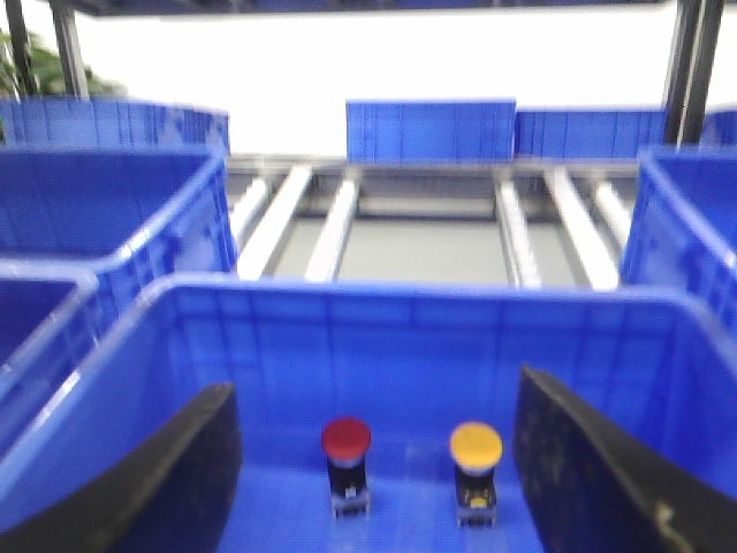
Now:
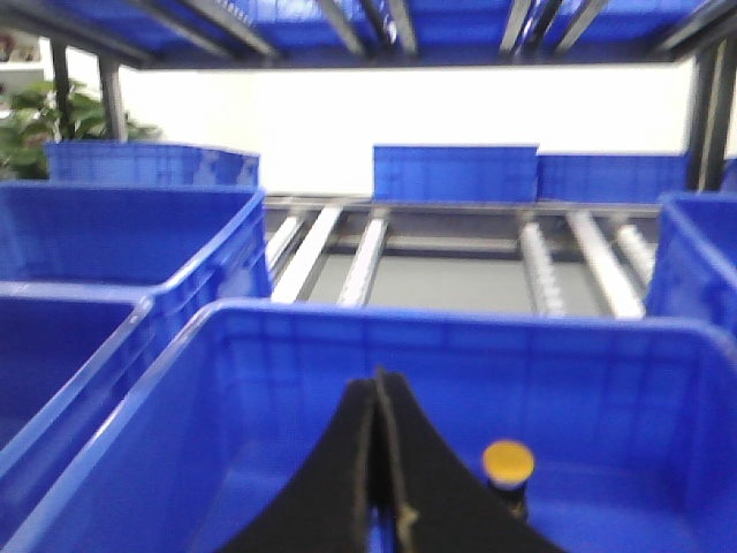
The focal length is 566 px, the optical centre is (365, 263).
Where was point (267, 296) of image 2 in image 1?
[229, 270]
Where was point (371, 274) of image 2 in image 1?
[342, 242]
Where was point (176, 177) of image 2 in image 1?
[139, 139]
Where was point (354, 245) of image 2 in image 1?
[325, 211]
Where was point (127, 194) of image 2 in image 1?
[78, 158]
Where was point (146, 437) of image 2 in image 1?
[88, 431]
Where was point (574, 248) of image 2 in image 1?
[550, 209]
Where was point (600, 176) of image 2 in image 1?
[578, 133]
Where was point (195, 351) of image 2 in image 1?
[143, 334]
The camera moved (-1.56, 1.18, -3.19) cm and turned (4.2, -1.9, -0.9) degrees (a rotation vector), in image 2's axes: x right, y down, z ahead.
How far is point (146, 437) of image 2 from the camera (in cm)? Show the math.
Same point in image 1: (88, 431)
Lens distortion: small
Corrected for the turn = (88, 431) rotated by (-4.2, 1.9, 0.9) degrees = (102, 470)
Parallax in x = 102 − 146 = -44 px
Pixels from centre = 102 − 365 = -263 px
Depth = (focal length × move right − pixels from centre × move ahead) / parallax = (566 × (-1.56) − (-263) × (-3.19)) / (-44) = (-882.96 − 838.97) / (-44) = -1721.93 / (-44) = 39.1 cm
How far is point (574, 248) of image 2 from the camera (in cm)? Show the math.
Same point in image 1: (550, 209)
Lens distortion: small
Corrected for the turn = (550, 209) rotated by (-4.2, 1.9, 0.9) degrees = (571, 253)
Parallax in y = 253 − 248 = 5 px, too small to triangulate
Depth ≈ 109.6 cm
